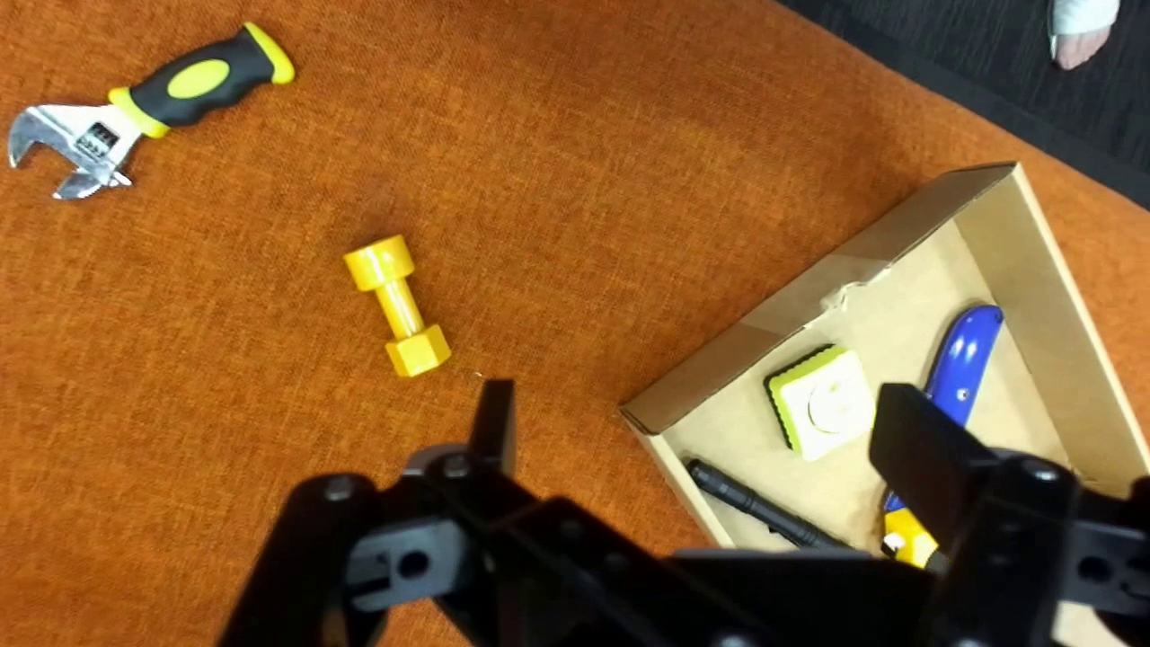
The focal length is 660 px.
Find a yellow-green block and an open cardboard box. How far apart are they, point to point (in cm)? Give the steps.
Yellow-green block: at (822, 403), depth ≈ 37.7 cm
Open cardboard box: at (809, 306), depth ≈ 34.7 cm
Difference across the image ≈ 5.7 cm
Depth difference = 37.7 − 34.7 = 3.0 cm
Distance = √(difference across the image² + depth difference²) = √(5.7² + 3.0²) = 6.4 cm
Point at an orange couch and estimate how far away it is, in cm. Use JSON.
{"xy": [575, 206], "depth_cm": 35.7}
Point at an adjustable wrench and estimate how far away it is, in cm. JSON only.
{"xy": [153, 107], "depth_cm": 29.8}
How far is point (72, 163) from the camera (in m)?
0.307
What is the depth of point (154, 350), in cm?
32.7
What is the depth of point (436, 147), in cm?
33.8
